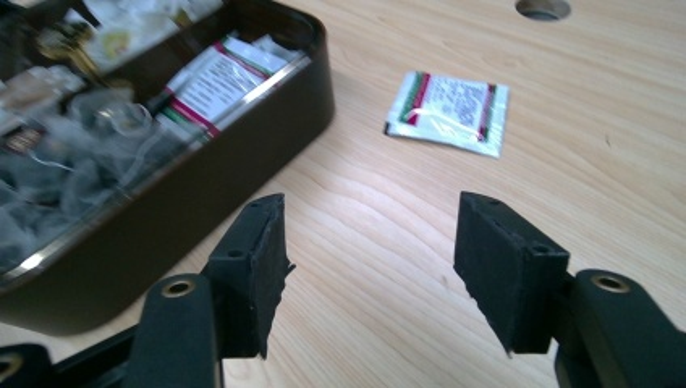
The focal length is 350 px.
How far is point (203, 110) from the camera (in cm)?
22.2
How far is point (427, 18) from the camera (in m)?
0.344
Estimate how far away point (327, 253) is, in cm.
21.2
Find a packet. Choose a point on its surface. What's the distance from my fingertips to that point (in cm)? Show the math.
Where the fingertips would meet: pixel (370, 214), depth ≈ 11.2 cm
Packet: pixel (448, 109), depth ≈ 26.4 cm
Ahead = object depth − fingertip depth = 26.4 − 11.2 = 15.2 cm
Right of the fingertips ≈ 7.1 cm
Down from the fingertips ≈ -7.0 cm
Total distance = √(ahead² + right² + down²) = √(15.2² + 7.1² + (-7.0)²) = 18.2 cm
